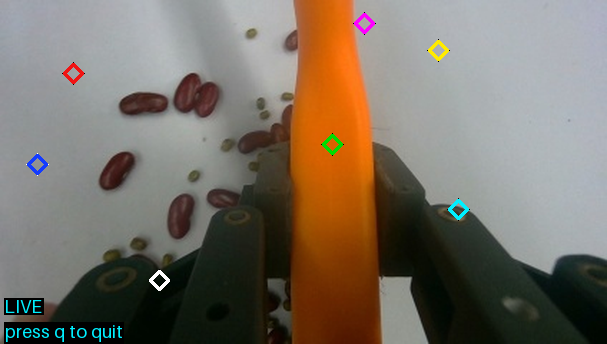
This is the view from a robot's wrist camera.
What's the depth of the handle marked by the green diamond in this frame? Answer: From the viewpoint of this photo, the handle marked by the green diamond is 0.073 meters away.
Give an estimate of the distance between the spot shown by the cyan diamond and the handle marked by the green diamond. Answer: A string stretched from the spot shown by the cyan diamond to the handle marked by the green diamond would measure 0.033 meters.
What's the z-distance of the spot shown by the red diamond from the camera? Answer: The distance from the camera to the spot shown by the red diamond comes out to 0.119 meters.
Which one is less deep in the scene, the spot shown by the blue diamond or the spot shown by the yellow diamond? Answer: Weighing the spot shown by the blue diamond against the spot shown by the yellow diamond for camera distance, the nearer is the spot shown by the blue diamond.
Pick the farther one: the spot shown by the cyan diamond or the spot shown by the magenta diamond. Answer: Between the spot shown by the cyan diamond and the spot shown by the magenta diamond, the greater distance from the camera belongs to the spot shown by the magenta diamond.
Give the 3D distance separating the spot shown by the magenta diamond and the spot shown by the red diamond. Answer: The distance separating the spot shown by the magenta diamond and the spot shown by the red diamond is roughly 0.130 meters.
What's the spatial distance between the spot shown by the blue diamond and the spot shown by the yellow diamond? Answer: The segment joining the spot shown by the blue diamond and the spot shown by the yellow diamond has a length of 0.188 meters.
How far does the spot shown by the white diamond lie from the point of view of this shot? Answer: The z-distance from the camera to the spot shown by the white diamond is 0.063 meters.
